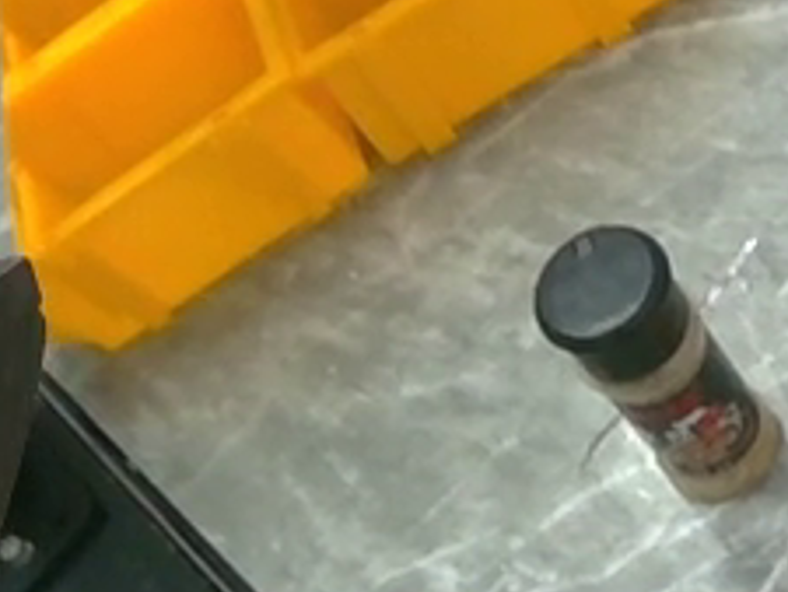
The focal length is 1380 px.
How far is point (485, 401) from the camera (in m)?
0.512
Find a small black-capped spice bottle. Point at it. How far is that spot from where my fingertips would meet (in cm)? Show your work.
Where the fingertips would meet: at (421, 298), depth ≈ 14.9 cm
Small black-capped spice bottle: at (611, 306), depth ≈ 37.8 cm
Ahead = object depth - fingertip depth = 37.8 - 14.9 = 22.9 cm
Right of the fingertips ≈ 4.4 cm
Down from the fingertips ≈ 3.1 cm
Straight-line distance = sqrt(ahead^2 + right^2 + down^2) = sqrt(22.9^2 + 4.4^2 + 3.1^2) = 23.5 cm
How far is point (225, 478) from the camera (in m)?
0.549
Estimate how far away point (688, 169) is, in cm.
53.4
